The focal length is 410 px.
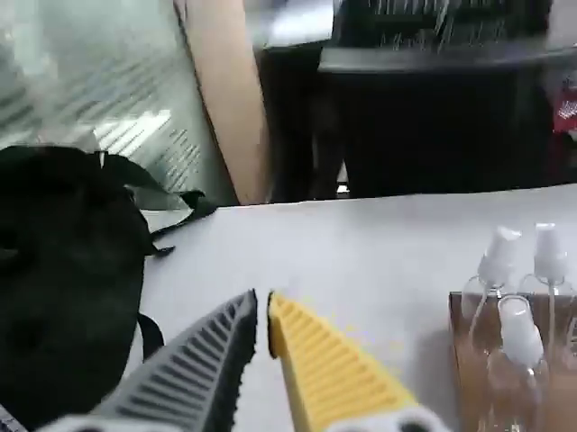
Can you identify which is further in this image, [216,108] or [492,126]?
[216,108]

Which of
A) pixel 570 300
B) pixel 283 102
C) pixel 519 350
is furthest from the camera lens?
pixel 283 102

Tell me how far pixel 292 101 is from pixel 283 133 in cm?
15.4

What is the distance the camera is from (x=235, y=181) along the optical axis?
4.294ft

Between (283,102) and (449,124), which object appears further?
(283,102)

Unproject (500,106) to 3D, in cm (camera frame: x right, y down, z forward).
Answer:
(30.3, -15.8, 58.6)

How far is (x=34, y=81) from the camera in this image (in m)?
0.649

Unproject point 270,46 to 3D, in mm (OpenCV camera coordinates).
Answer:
(-75, -653, 1561)

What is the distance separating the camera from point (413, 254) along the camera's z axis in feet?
1.685

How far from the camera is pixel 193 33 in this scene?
1.032m

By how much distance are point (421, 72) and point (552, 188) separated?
0.238m

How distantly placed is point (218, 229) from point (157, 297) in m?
0.146

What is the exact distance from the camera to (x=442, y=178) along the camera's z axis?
0.703m

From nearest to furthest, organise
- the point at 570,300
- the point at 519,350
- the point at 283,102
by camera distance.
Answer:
the point at 519,350, the point at 570,300, the point at 283,102

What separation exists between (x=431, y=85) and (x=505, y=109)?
0.114 meters

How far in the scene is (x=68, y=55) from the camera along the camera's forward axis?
0.705 m

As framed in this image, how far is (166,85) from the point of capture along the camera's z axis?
960 millimetres

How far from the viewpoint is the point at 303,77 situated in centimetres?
165.1

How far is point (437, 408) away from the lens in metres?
0.356

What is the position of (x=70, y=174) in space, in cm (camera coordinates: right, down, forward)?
(-27.1, -5.3, 50.6)

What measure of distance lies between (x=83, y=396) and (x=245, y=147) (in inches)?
40.76

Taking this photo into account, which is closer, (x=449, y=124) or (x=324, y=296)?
(x=324, y=296)

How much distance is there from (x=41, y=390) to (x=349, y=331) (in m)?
0.309
